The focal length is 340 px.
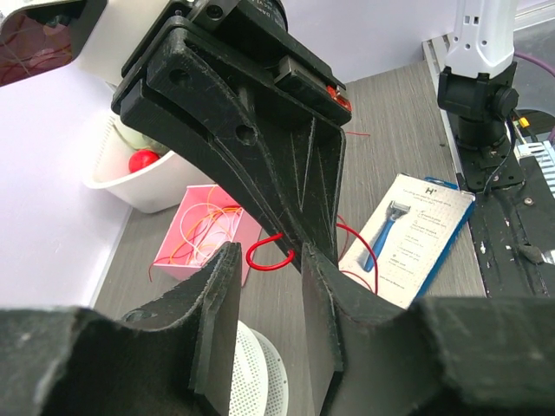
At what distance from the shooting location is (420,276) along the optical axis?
42.7cm

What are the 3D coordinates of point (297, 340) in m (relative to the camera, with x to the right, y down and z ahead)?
(0.028, 0.185, 0.481)

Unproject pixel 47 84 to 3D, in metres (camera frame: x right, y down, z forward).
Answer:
(-0.495, -0.268, 0.720)

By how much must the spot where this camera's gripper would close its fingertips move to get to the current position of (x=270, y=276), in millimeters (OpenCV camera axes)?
(-9, 91, 411)

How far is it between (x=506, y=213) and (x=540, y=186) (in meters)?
0.059

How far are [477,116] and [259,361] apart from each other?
42.2cm

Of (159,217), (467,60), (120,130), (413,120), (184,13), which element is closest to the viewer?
(184,13)

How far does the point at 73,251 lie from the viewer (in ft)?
2.348

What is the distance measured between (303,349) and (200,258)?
0.859ft

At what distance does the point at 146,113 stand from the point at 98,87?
2.787 ft

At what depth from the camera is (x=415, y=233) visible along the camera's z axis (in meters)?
0.462

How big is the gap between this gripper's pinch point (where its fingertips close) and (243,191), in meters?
0.031

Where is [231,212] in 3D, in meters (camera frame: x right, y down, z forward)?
(-0.091, 0.006, 0.670)

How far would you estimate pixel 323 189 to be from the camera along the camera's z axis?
17.6 cm

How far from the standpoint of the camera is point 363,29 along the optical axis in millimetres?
717

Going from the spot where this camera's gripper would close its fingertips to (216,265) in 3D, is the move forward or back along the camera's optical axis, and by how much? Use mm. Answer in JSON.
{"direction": "back", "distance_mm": 37}

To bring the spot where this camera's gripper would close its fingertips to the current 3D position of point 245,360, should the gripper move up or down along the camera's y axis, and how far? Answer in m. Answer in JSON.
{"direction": "down", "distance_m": 0.171}

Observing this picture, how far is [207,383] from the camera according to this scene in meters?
0.074

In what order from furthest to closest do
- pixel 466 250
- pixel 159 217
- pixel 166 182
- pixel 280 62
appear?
pixel 159 217 > pixel 166 182 > pixel 466 250 > pixel 280 62

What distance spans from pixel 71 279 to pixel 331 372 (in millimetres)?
777

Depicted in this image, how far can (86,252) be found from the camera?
2.435 ft

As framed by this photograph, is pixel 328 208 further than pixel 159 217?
No

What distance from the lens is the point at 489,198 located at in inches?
18.88

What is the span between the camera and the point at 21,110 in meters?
0.662

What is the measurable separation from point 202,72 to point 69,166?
2.469 ft

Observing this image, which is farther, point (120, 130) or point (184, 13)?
point (120, 130)
